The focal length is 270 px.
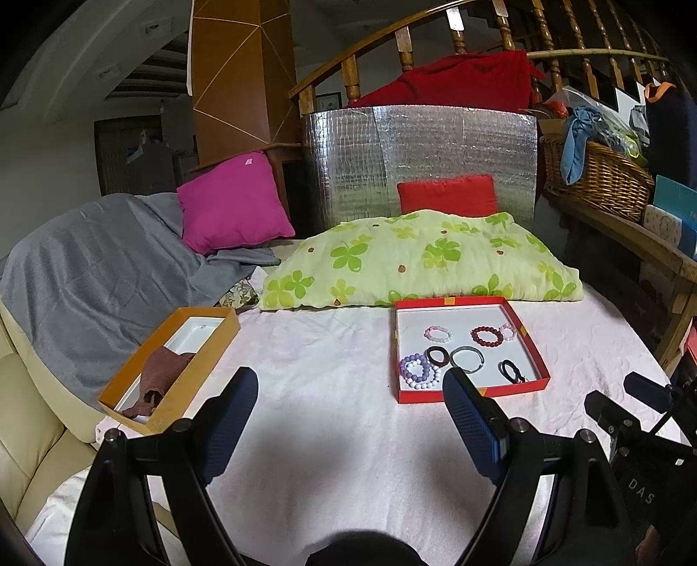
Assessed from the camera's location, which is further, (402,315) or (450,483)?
(402,315)

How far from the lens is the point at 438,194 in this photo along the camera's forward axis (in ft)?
3.241

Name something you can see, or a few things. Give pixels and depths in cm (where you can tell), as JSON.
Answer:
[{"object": "grey blanket", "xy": [96, 270]}, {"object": "red tray", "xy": [513, 389], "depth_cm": 35.4}, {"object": "brown cloth", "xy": [159, 379], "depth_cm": 39.4}]

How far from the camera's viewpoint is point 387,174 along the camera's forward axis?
105.4 centimetres

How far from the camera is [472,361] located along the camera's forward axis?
0.440 meters

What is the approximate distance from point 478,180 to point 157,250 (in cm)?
121.0

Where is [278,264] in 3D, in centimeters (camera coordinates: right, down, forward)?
(-22.4, -11.1, 83.2)

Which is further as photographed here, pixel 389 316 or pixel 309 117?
pixel 309 117

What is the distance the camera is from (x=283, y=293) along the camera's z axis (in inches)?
26.24

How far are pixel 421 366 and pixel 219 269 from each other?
0.620 m

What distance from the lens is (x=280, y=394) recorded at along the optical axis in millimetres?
435

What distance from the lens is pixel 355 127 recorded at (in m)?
0.961

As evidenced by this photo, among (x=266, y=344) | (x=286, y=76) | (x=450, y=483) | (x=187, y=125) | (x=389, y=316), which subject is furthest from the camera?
(x=187, y=125)

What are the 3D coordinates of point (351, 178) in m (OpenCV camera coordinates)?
(0.014, -0.532, 1.098)

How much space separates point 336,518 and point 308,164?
122.9 centimetres

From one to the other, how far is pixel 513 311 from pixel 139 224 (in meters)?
1.068

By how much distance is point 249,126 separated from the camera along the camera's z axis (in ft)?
2.766

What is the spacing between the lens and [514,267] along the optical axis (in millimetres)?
564
